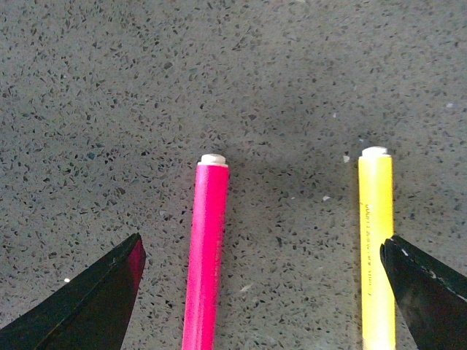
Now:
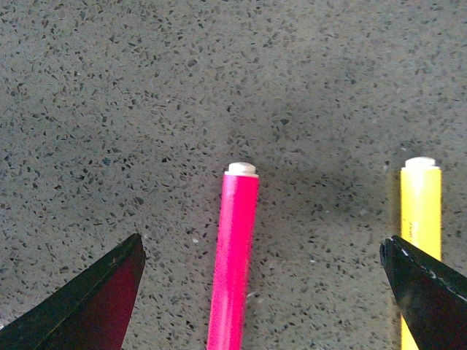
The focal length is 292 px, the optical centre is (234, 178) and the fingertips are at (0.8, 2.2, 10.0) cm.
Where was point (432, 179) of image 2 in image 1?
[383, 166]
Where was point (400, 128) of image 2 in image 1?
[357, 122]
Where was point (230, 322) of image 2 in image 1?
[204, 304]
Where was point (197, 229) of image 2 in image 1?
[174, 216]
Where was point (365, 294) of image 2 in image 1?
[329, 272]
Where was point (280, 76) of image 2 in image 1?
[248, 77]
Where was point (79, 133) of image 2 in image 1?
[65, 130]
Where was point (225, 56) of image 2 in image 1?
[197, 59]
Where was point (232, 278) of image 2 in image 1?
[205, 262]
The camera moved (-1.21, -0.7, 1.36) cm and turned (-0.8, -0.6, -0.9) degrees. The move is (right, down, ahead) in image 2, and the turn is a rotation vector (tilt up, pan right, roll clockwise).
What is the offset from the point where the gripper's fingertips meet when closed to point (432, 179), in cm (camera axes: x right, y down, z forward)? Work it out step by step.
Same point in image 1: (383, 166)
Lens distortion: small
With the camera's turn undone = (383, 166) rotated by (0.8, 0.6, 0.9) degrees = (387, 164)
Disparity in x = 387 − 432 = -45 px
Pixels from centre = 387 − 234 = 153 px
Depth = (focal length × move right − pixels from centre × move ahead) ÷ disparity = (292 × (-1.21) − 153 × 1.36) ÷ (-45) = (-353.32 − 208.08) ÷ (-45) = -561.4 ÷ (-45) = 12.5 cm
Right of the camera = (x − centre x) × depth ÷ focal length = (432 − 234) × 12.5 ÷ 292 = 8.5 cm
Down from the camera = (y − centre y) × depth ÷ focal length = (179 − 178) × 12.5 ÷ 292 = 0.0 cm
From the fingertips = (right, down, depth) − fingertips = (8.5, 0.0, 12.5) − (0.8, 2.2, 10.0) = (7.7, -2.2, 2.5) cm
Between the fingers? no
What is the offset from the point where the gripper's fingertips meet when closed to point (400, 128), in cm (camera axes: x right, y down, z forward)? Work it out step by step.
Same point in image 1: (357, 122)
Lens distortion: small
With the camera's turn undone = (357, 122) rotated by (0.8, 0.6, 0.9) degrees = (362, 119)
Disparity in x = 362 − 400 = -38 px
Pixels from centre = 362 − 234 = 128 px
Depth = (focal length × move right − pixels from centre × move ahead) ÷ disparity = (292 × (-1.21) − 128 × 1.36) ÷ (-38) = (-353.32 − 174.08) ÷ (-38) = -527.4 ÷ (-38) = 13.9 cm
Right of the camera = (x − centre x) × depth ÷ focal length = (400 − 234) × 13.9 ÷ 292 = 7.9 cm
Down from the camera = (y − centre y) × depth ÷ focal length = (128 − 178) × 13.9 ÷ 292 = -2.4 cm
From the fingertips = (right, down, depth) − fingertips = (7.9, -2.4, 13.9) − (0.8, 2.2, 10.0) = (7.1, -4.6, 3.9) cm
Between the fingers? no
